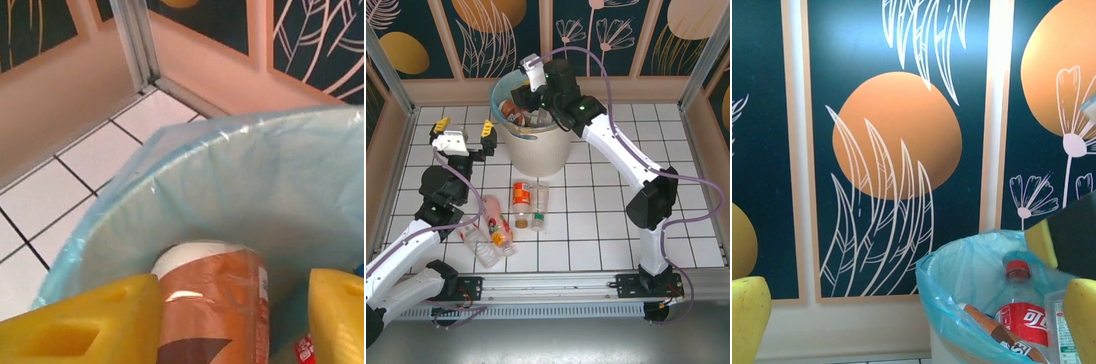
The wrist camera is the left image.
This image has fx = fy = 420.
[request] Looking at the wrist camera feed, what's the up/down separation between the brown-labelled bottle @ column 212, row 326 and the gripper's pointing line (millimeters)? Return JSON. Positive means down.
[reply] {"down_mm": 74}
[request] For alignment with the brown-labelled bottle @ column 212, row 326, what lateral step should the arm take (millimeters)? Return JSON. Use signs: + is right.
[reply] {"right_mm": -7}
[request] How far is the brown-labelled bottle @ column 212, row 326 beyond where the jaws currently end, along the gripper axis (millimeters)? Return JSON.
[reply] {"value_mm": 52}
